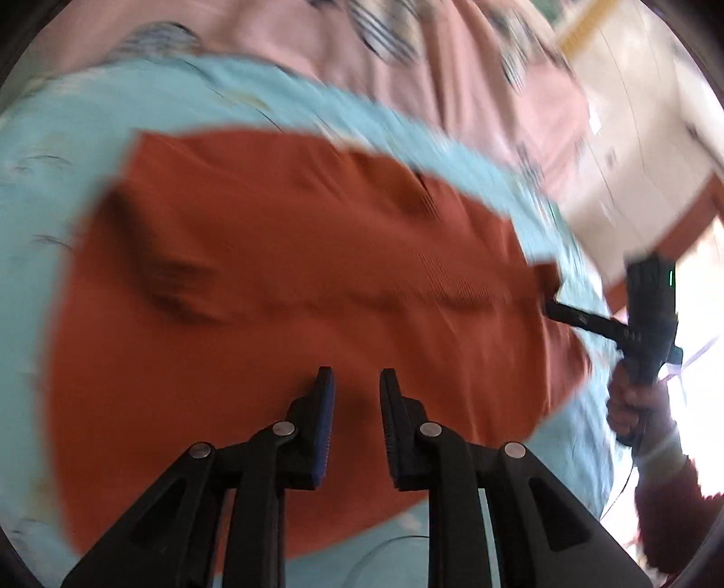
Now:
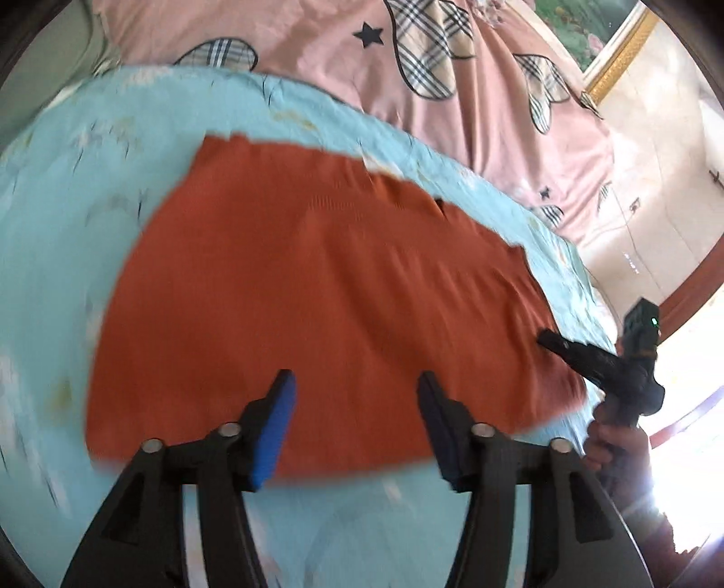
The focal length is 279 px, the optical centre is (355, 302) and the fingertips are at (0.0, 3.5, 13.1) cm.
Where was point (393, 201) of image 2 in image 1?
[368, 181]
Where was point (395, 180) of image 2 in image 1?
[367, 156]
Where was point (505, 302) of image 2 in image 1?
[502, 275]
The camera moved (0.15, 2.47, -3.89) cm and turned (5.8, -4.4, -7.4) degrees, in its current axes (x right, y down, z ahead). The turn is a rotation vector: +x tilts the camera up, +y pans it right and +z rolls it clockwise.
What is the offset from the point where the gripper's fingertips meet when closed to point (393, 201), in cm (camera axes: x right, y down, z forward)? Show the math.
Same point in image 1: (368, 181)
Lens distortion: too large to triangulate
Depth by eye ~ 30.4 cm
Right of the camera ~ 4.4 cm
Down from the camera ~ -11.5 cm
From the fingertips = (right, down, depth) - fingertips = (4.4, -11.5, 30.4) - (0.0, 3.5, 13.1) = (4.4, -15.0, 17.3) cm
Between the fingers? no
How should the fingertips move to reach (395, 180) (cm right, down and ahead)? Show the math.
Same point in image 1: (367, 156)
Lens distortion: too large to triangulate
Depth by eye ~ 31.0 cm
Right of the camera ~ 4.8 cm
Down from the camera ~ -14.7 cm
From the fingertips = (right, down, depth) - fingertips = (4.8, -14.7, 31.0) - (0.0, 3.5, 13.1) = (4.8, -18.2, 17.9) cm
Between the fingers? no
